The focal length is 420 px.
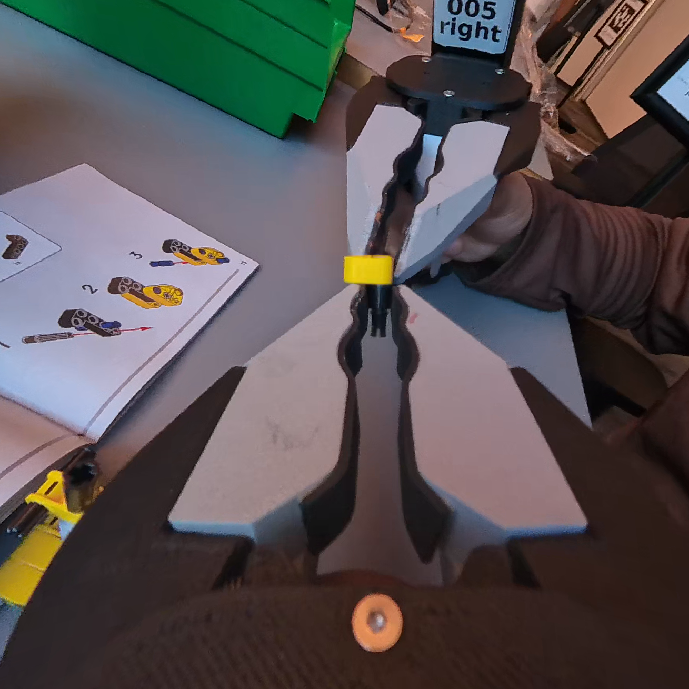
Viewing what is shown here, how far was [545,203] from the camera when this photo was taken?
29.2cm

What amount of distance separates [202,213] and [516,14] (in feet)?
0.630

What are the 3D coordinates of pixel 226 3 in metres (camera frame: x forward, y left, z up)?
(0.266, 0.073, 0.216)

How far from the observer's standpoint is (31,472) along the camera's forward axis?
0.409 ft

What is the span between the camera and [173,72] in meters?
0.306

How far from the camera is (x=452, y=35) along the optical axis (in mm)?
212

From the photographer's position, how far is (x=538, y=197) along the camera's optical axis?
286 mm

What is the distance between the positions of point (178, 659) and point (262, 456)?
0.031 m

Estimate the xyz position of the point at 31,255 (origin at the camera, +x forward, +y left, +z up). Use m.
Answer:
(0.187, 0.127, 0.038)

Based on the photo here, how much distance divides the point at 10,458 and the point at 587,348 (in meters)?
0.451

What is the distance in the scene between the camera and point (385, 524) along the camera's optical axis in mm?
178

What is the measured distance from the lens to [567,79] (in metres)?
4.088

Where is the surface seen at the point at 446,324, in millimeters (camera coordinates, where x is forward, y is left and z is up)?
(107, -27, 6)

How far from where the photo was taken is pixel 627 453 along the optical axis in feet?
0.945

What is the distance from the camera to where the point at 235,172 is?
284mm
